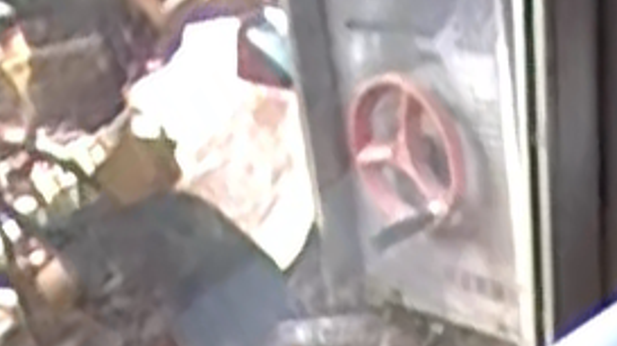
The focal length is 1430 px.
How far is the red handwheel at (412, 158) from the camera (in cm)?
163.5
